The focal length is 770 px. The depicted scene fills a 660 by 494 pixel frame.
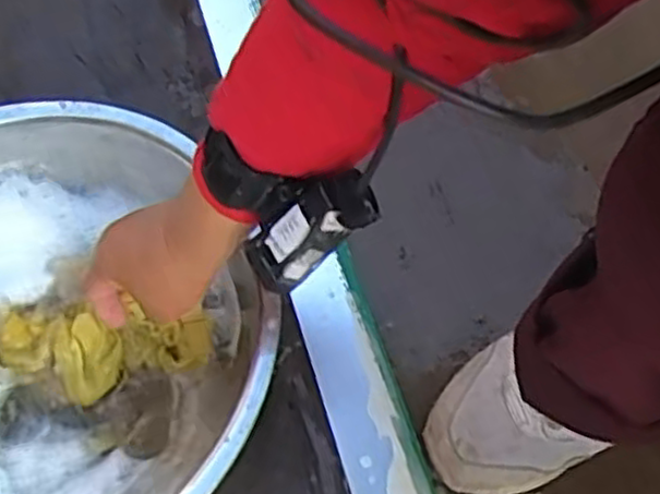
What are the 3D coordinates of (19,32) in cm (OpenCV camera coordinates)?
(-28.6, -20.0, 69.4)

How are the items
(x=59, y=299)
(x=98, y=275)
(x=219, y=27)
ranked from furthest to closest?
(x=219, y=27) → (x=59, y=299) → (x=98, y=275)

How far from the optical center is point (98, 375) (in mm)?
562

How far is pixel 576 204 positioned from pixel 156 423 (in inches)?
15.95

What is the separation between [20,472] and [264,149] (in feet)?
0.989

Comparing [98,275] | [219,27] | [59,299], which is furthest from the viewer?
[219,27]

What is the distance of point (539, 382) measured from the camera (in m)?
0.447

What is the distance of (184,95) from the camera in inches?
27.22

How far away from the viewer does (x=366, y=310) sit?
0.600 meters

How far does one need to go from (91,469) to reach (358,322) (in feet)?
0.694

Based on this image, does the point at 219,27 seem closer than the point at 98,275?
No

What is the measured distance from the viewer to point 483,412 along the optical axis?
0.545m

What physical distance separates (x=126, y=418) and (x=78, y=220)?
0.158 meters

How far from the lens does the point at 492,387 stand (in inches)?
21.72

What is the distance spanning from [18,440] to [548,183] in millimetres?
475

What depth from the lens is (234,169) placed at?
1.349 feet

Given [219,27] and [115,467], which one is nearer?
[115,467]

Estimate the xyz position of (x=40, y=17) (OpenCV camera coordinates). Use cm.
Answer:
(-26.7, -21.4, 69.7)

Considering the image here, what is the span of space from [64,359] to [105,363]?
0.028 metres

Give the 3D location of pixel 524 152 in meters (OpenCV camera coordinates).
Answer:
(0.174, -0.087, 0.682)

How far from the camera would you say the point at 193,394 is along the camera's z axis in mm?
572

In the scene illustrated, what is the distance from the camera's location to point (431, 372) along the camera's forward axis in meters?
0.606
